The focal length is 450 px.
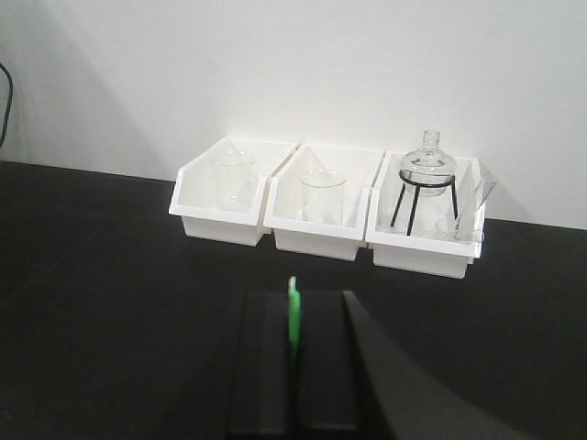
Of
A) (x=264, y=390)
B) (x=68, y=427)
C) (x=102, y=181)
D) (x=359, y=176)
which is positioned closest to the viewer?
(x=264, y=390)

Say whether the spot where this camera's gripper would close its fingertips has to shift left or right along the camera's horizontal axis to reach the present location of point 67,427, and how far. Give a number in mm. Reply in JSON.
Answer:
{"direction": "left", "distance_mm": 219}

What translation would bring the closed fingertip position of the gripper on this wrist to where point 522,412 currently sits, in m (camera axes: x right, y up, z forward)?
(0.229, -0.176, 0.335)

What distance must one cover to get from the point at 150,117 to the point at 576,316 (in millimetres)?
809

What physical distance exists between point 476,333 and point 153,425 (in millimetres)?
380

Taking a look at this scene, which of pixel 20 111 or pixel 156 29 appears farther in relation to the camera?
pixel 20 111

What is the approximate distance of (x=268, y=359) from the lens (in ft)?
0.29

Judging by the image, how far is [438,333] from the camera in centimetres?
55.5

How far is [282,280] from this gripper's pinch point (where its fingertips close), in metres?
0.54

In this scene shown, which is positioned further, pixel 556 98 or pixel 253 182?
pixel 253 182

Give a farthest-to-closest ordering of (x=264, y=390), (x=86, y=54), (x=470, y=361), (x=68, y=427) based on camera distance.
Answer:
(x=86, y=54) > (x=470, y=361) > (x=68, y=427) > (x=264, y=390)

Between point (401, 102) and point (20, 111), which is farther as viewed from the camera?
point (20, 111)

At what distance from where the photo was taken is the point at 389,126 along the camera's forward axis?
0.80m

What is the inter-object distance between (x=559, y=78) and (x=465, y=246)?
1.027 ft

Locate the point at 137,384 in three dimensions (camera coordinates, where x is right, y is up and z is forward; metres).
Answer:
(-0.167, -0.192, 0.490)

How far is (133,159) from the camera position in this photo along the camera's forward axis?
0.99 m

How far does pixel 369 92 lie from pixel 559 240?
39.8cm

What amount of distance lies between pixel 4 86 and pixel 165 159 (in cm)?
39.5

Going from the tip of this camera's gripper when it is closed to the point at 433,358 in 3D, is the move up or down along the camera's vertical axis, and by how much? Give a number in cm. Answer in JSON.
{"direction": "down", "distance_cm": 14.4}

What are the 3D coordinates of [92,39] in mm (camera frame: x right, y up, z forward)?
(-393, 326, 894)

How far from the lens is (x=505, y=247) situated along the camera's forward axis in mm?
730

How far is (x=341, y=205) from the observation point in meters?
0.69

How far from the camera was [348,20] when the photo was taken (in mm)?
742

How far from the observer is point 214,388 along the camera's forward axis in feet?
0.26

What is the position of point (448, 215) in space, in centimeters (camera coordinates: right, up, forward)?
(24.1, -1.6, 70.4)

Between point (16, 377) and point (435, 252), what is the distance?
53.0 cm

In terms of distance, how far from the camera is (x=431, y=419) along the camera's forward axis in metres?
0.07
